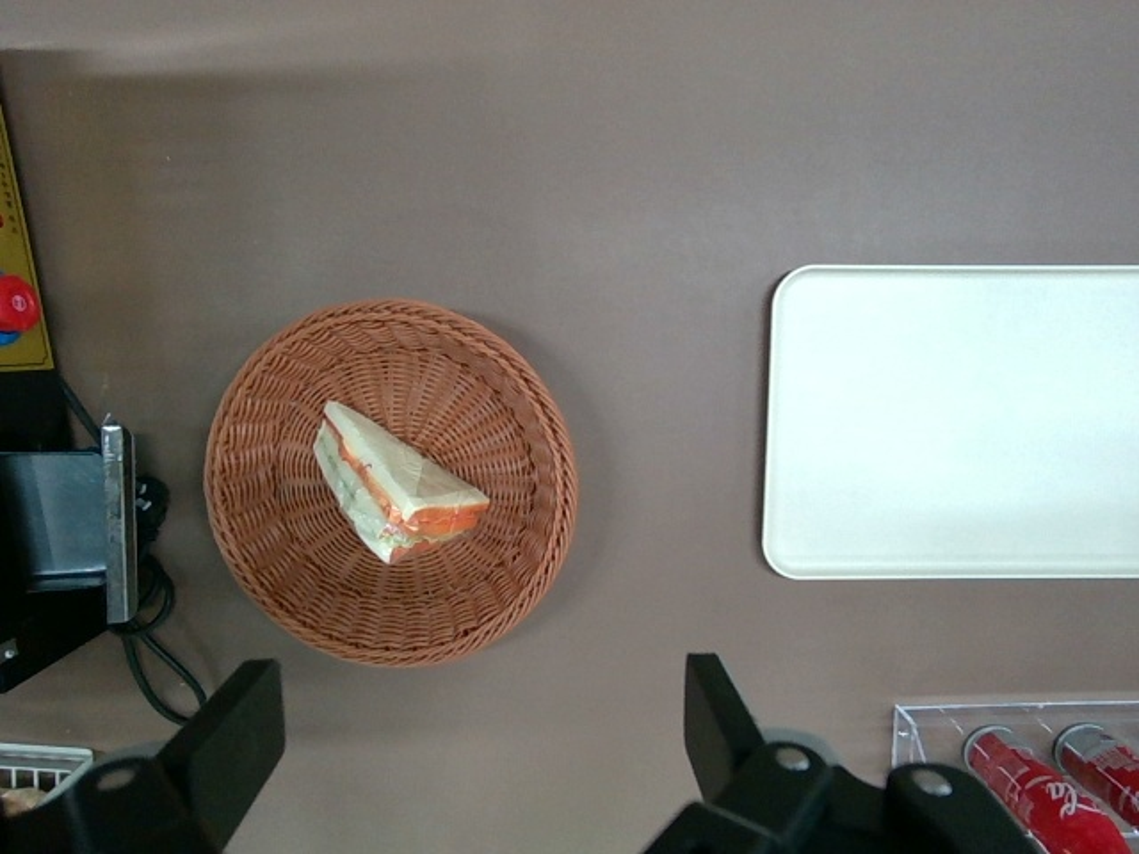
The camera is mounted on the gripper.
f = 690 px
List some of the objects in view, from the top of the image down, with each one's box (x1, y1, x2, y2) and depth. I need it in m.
white rectangular tray: [762, 267, 1139, 578]; 0.587 m
brown wicker basket: [205, 301, 578, 665]; 0.571 m
clear plastic container: [892, 701, 1139, 852]; 0.628 m
red soda can: [963, 726, 1130, 854]; 0.528 m

